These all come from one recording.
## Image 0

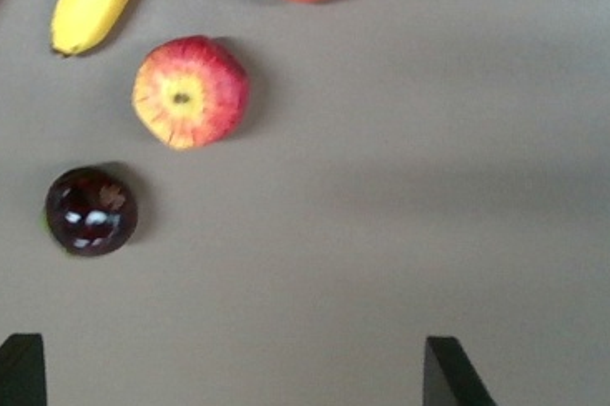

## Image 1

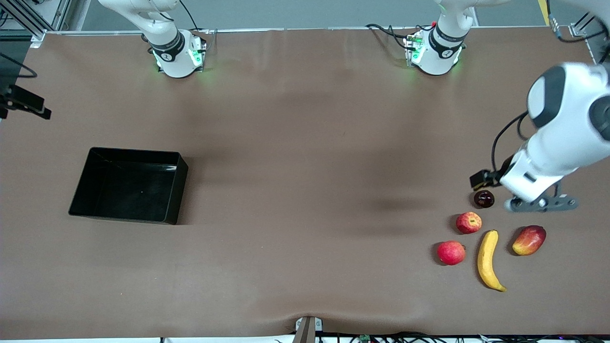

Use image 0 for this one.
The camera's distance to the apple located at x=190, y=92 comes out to thirty-eight centimetres.
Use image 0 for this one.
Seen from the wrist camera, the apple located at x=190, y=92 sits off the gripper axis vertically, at six centimetres up.
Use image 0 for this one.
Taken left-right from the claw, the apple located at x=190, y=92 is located four centimetres left.
